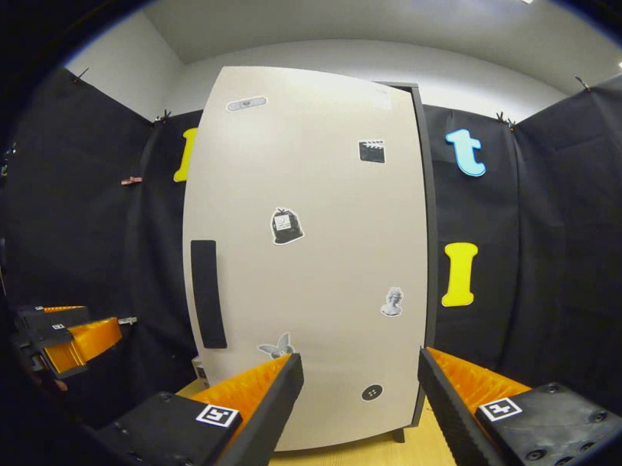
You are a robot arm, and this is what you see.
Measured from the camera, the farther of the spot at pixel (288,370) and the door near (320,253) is the door near (320,253).
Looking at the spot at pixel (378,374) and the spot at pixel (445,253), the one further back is the spot at pixel (445,253).
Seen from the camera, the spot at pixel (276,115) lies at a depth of thirty centimetres.
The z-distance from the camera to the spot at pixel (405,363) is thirty centimetres.
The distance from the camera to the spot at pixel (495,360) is seventy-one centimetres.
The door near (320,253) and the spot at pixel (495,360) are one hundred eight centimetres apart.
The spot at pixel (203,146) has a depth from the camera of twenty-seven centimetres.
